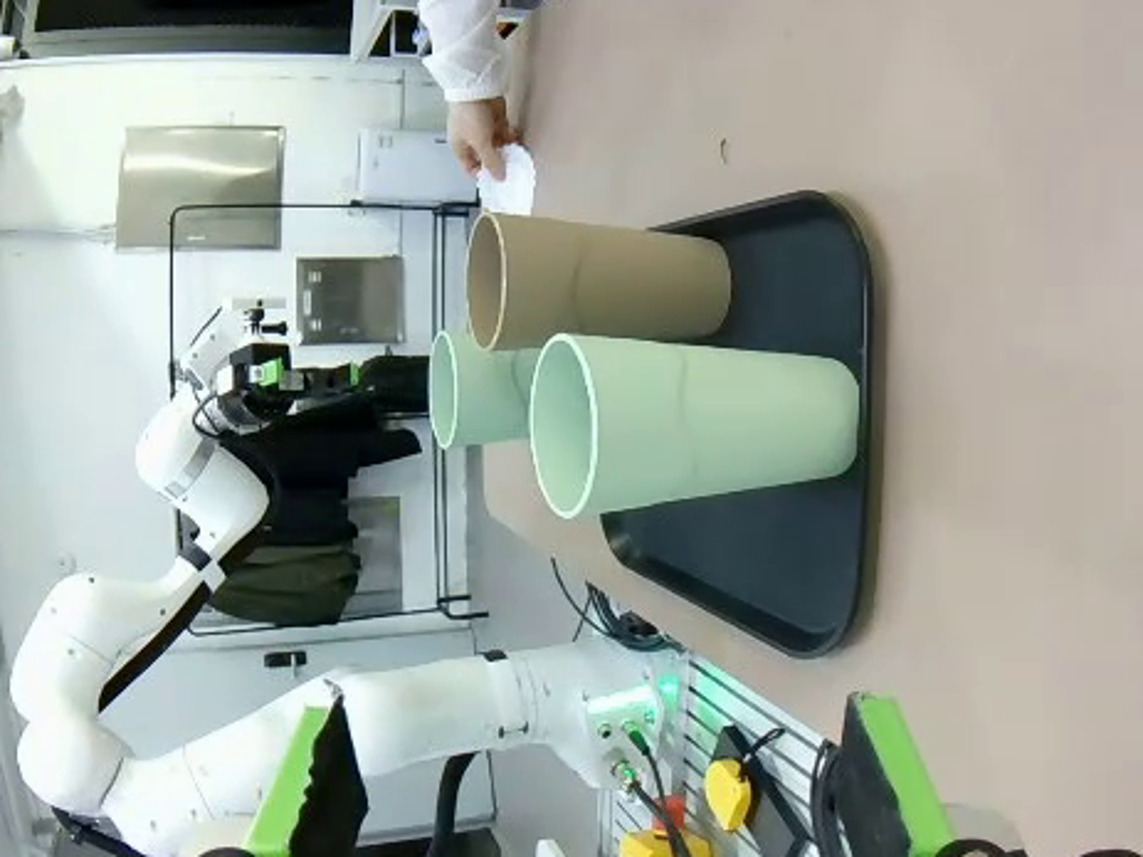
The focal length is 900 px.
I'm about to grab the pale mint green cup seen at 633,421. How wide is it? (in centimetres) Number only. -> 7.2
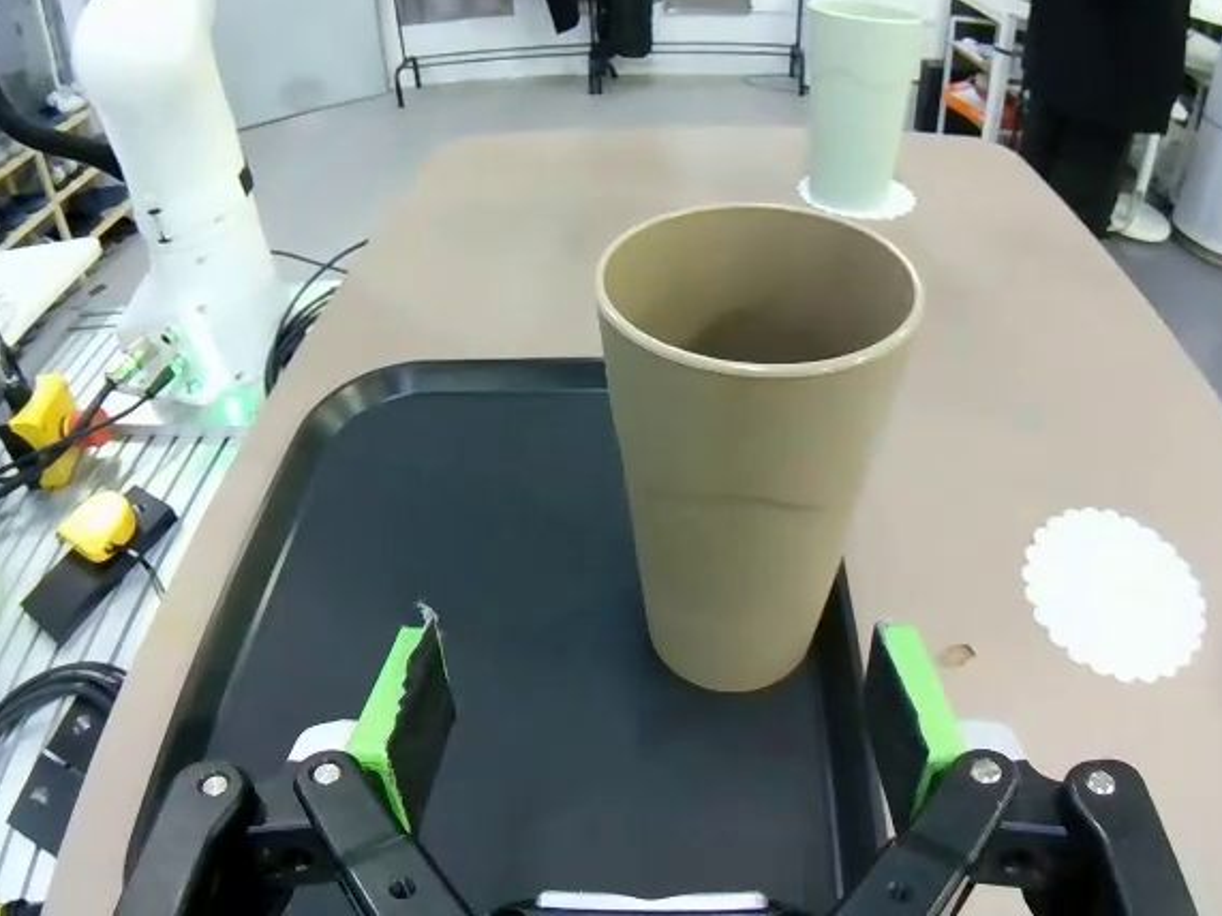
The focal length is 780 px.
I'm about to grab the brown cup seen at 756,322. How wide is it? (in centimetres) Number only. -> 7.0
